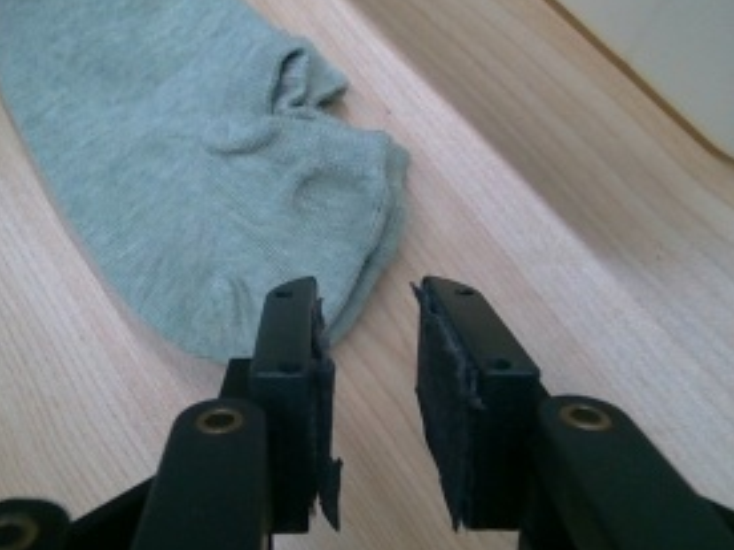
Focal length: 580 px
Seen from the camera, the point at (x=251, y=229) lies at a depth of 6.3 inches.
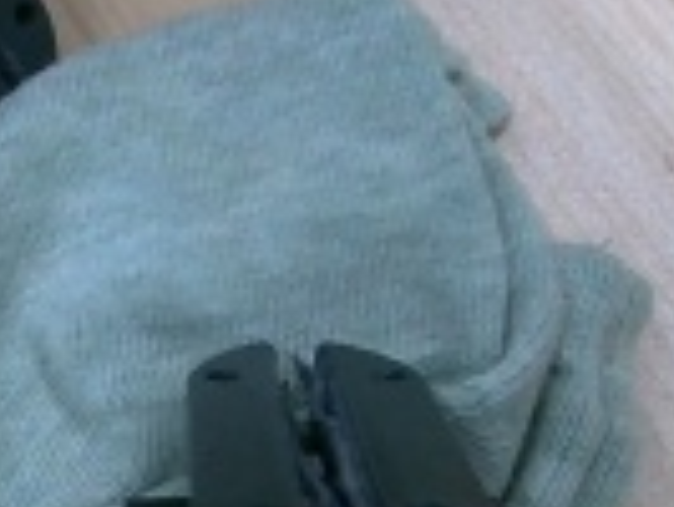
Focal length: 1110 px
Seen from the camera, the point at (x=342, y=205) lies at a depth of 4.2 inches.
